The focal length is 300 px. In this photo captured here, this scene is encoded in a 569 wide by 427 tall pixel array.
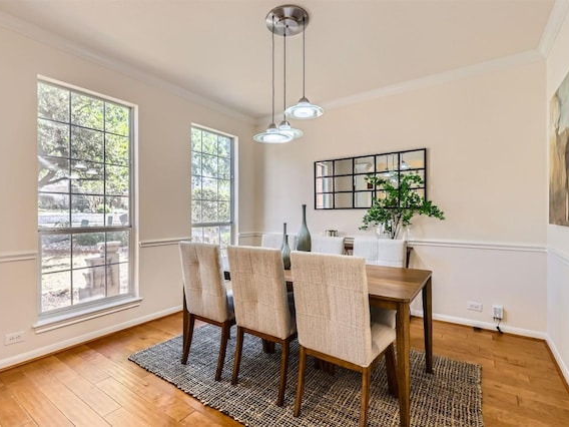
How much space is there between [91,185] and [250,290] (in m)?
2.02

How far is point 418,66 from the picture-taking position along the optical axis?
10.1 feet

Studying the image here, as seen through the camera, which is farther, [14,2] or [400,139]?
[400,139]

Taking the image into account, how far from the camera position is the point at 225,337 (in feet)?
6.98

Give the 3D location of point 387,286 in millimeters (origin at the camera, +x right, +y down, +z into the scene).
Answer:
(633, 450, 1870)

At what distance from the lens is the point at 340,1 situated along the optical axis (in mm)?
2115

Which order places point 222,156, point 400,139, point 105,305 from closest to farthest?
point 105,305 → point 400,139 → point 222,156

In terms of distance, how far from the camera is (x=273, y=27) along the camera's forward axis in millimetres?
2370

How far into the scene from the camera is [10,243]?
2.26m

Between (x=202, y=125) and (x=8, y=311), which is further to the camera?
(x=202, y=125)

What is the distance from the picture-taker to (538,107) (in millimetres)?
2878

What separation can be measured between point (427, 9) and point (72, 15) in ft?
8.73

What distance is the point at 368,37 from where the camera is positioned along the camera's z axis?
100 inches

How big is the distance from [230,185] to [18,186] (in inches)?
101

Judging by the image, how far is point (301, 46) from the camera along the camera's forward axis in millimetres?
2675

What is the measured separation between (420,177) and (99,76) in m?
3.49

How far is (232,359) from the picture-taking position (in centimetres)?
242

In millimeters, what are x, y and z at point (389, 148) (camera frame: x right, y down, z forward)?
(1253, -777, 3630)

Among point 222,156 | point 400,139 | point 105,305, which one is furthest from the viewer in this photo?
point 222,156

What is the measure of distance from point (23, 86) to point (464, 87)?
13.4 feet

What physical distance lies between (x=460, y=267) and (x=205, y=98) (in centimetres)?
364

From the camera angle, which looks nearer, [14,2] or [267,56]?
[14,2]

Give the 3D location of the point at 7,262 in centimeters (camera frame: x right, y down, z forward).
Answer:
(-215, 38, 224)
